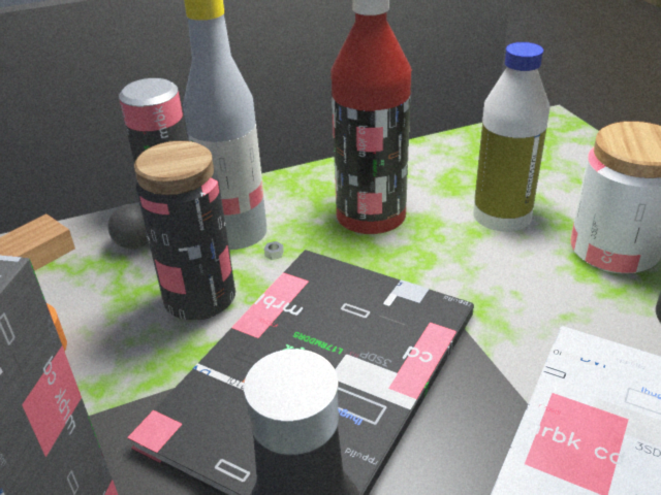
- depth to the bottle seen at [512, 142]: 61.9 centimetres
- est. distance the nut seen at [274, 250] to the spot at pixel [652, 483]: 36.7 centimetres
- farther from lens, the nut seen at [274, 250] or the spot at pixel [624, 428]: the nut seen at [274, 250]
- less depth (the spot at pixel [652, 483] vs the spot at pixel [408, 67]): the spot at pixel [652, 483]
